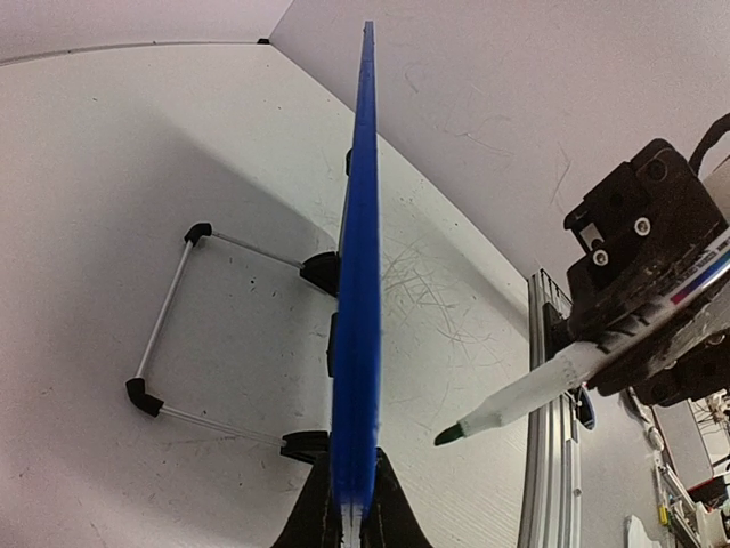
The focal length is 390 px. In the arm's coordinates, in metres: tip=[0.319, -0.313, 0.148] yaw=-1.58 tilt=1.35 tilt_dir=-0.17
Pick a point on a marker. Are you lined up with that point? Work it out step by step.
Marker: at (578, 360)
Where the gripper would land if lowered straight down: (207, 523)
Gap right in the image ≈ 0.023 m
Gap up in the image ≈ 0.007 m
Image right, in the arm's axes = (cos(yaw), sin(yaw)) = (cos(-1.58), sin(-1.58)) = (-0.009, -1.000)
Image up, in the arm's axes = (-sin(yaw), cos(yaw)) = (1.000, -0.009)
Move = gap right × image right + gap up × image up = 0.023 × (-0.009, -1.000) + 0.007 × (1.000, -0.009) = (0.007, -0.023) m
Target = tip + move = (0.319, -0.313) + (0.007, -0.023) = (0.326, -0.336) m
Distance to move = √(0.007² + (-0.023)²) = 0.024 m
Lined up (within 0.02 m)? 0.024 ≥ 0.02, so no
